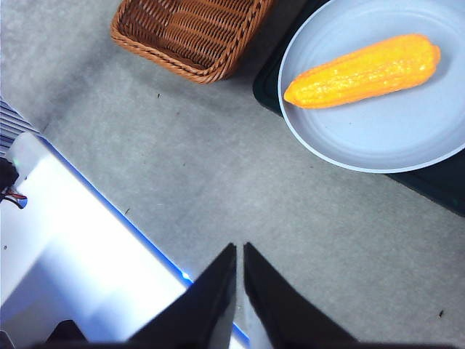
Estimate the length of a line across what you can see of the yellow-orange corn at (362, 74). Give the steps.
Physical size ≈ 4.3 cm
Endpoints: (356, 51), (368, 96)
Size in the image = √((368 − 356)² + (96 − 51)²) = 47 px
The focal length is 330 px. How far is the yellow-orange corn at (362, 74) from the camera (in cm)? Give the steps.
Depth = focal length × physical size ÷ size in the image = 330 × 4.3 ÷ 47 = 30.2 cm
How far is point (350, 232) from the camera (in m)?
0.31
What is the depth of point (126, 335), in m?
0.37
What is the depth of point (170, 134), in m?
0.42
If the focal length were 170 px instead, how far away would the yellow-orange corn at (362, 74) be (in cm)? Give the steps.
Depth = focal length × physical size ÷ size in the image = 170 × 4.3 ÷ 47 = 15.6 cm
